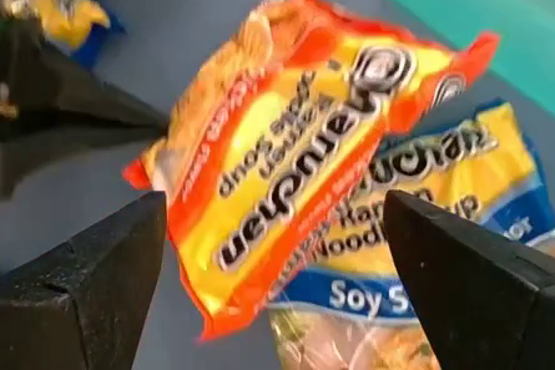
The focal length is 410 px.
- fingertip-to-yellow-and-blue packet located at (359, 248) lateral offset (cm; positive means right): 3
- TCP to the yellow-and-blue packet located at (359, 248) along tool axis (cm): 4
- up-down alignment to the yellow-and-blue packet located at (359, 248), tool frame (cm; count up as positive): -4
